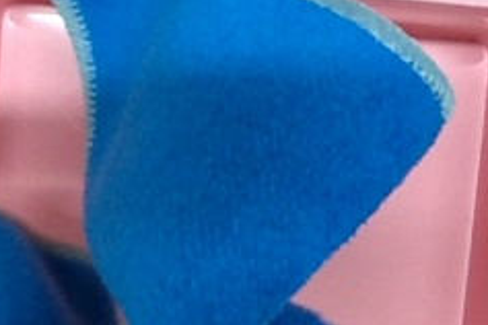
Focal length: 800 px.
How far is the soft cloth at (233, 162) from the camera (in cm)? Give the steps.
True size: about 6.7 cm
Endpoints: (87, 190), (443, 123)
Size in the image = sqrt((443 - 87)^2 + (190 - 123)^2) = 362 px
Distance = focal length * true size / size in the image = 800 * 6.7 / 362 = 14.8 cm
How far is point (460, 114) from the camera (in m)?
0.37
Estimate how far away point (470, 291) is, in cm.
36.9
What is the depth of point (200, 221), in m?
0.14
